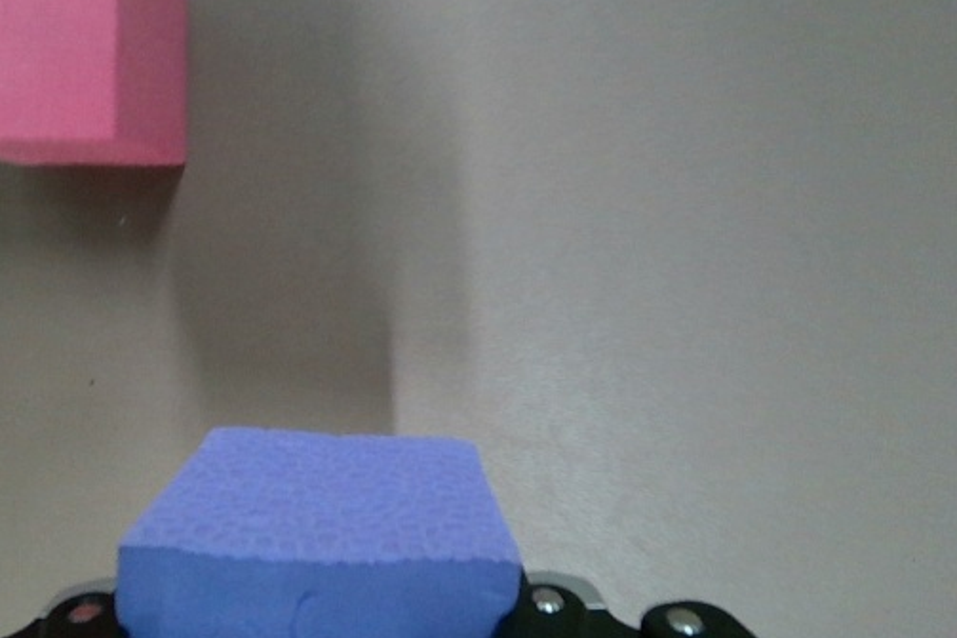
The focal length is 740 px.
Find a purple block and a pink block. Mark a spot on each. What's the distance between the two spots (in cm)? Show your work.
Purple block: at (307, 572), depth ≈ 10.5 cm
Pink block: at (40, 19), depth ≈ 18.6 cm
Difference across the image ≈ 13.0 cm
Depth difference = 18.6 − 10.5 = 8.1 cm
Distance = √(difference across the image² + depth difference²) = √(13.0² + 8.1²) = 15.3 cm
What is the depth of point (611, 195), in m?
0.24
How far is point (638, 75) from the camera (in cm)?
23.9
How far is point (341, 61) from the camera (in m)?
0.24
